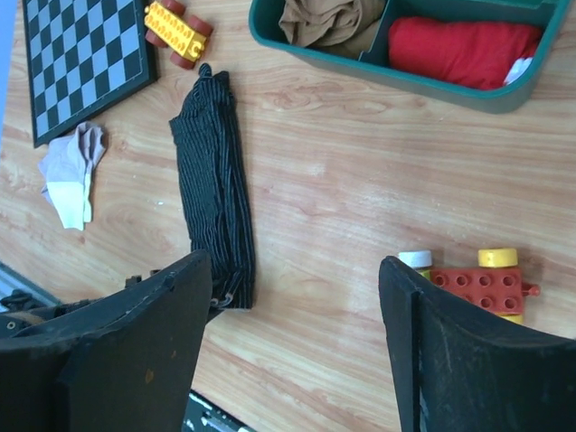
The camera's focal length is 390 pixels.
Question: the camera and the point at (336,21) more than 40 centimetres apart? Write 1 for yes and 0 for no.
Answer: 0

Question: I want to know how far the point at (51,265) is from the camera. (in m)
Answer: 0.686 metres

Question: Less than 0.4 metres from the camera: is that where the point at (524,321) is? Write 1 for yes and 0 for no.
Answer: 1

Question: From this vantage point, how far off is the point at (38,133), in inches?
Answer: 26.7 inches

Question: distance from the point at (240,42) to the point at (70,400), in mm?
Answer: 459 millimetres

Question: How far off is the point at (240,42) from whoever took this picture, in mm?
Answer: 457 millimetres

